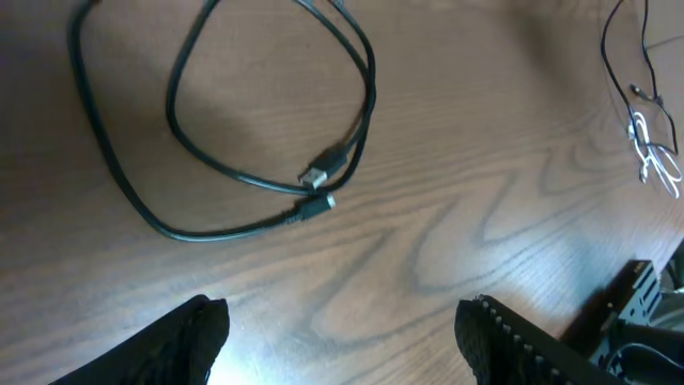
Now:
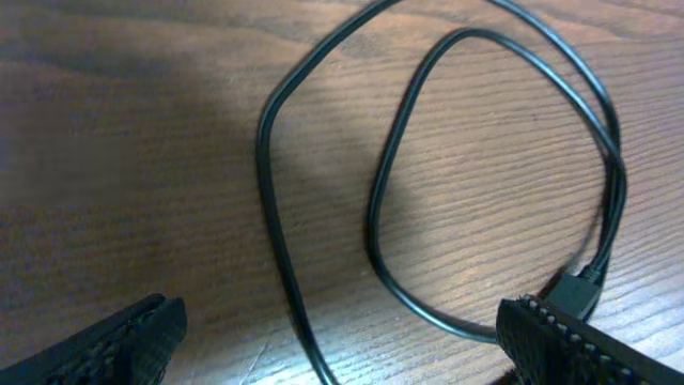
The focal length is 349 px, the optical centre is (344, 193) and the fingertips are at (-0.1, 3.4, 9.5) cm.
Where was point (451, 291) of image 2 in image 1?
[239, 154]
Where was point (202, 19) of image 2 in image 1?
out of view
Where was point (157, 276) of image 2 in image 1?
out of view
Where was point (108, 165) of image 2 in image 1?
out of view
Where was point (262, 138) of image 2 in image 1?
[72, 32]
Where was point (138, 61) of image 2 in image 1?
out of view
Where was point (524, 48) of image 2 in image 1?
out of view
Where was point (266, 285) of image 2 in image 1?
[82, 135]
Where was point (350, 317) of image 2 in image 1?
[154, 164]
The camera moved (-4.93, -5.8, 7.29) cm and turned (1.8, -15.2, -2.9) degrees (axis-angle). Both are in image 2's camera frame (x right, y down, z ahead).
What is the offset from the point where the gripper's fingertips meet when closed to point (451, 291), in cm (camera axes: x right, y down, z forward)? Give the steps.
In image 1: (239, 154)
Lens distortion: small
With the camera's turn undone = (239, 154) rotated by (-1.8, 15.2, 2.9) degrees = (336, 164)
Disparity in y = 164 - 291 = -127 px
Pixels from centre = 164 - 193 = -29 px
Depth = (focal length · move down - pixels from centre · move ahead) / disparity = (349 · (-5.8) - (-29) · 7.29) / (-127) = (-2024.2 - (-211.41)) / (-127) = -1812.79 / (-127) = 14.3 cm
Right of the camera = (x - centre x) · depth / focal length = (451 - 344) · 14.3 / 349 = 4.4 cm
Down from the camera = (y - centre y) · depth / focal length = (291 - 193) · 14.3 / 349 = 4.0 cm
Offset = (right, down, depth) - fingertips = (4.4, 4.0, 14.3) - (-0.1, 3.4, 9.5) = (4.5, 0.6, 4.8) cm
Between the fingers? no
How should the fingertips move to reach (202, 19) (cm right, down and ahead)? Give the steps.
In image 1: out of view, so can't triangulate
Depth by eye ≈ 12.1 cm
Right of the camera = (x - centre x) · depth / focal length = (202 - 344) · 12.1 / 349 = -4.9 cm
Down from the camera = (y - centre y) · depth / focal length = (19 - 193) · 12.1 / 349 = -6.0 cm
Offset = (right, down, depth) - fingertips = (-4.9, -6.0, 12.1) - (-0.1, 3.4, 9.5) = (-4.8, -9.4, 2.6) cm
Between the fingers? no
